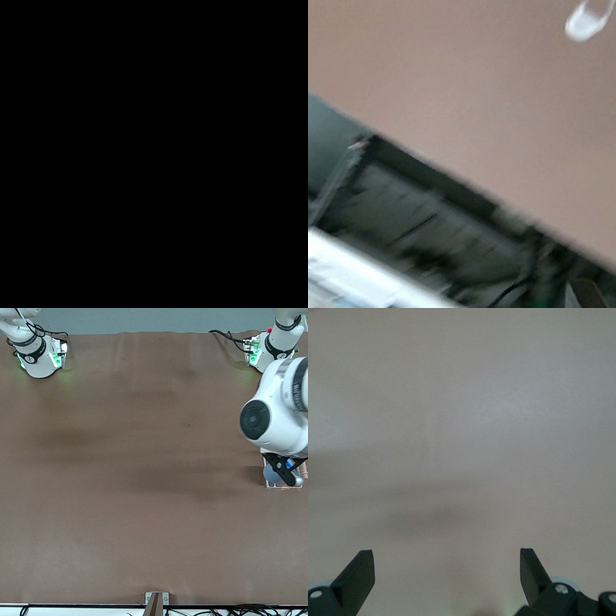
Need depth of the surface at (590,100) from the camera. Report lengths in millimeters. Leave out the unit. 653
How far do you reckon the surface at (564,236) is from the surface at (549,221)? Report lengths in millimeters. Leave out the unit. 51
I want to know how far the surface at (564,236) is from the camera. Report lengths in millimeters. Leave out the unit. 1006
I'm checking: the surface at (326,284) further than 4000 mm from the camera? No.
